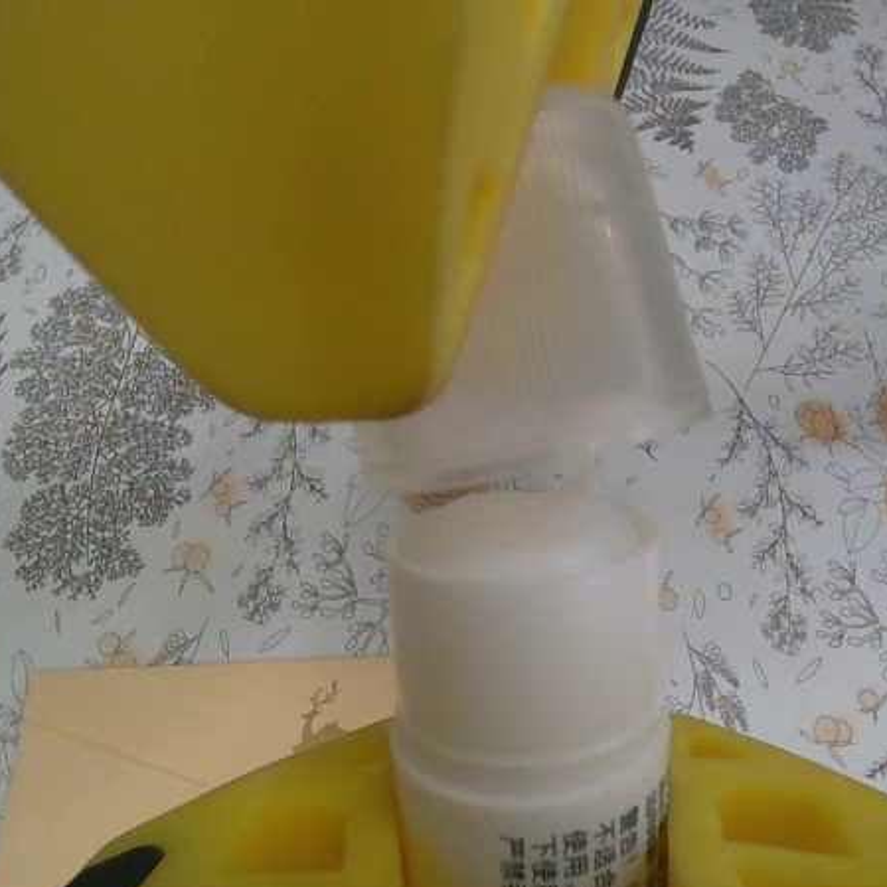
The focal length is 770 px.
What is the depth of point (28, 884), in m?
0.256
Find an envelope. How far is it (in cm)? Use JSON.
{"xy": [117, 741], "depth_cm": 27.4}
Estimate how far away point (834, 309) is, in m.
0.357
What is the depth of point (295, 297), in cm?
4.2
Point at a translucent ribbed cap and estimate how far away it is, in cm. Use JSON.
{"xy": [579, 364], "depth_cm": 5.5}
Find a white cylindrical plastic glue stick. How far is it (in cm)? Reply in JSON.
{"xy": [530, 725], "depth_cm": 5.8}
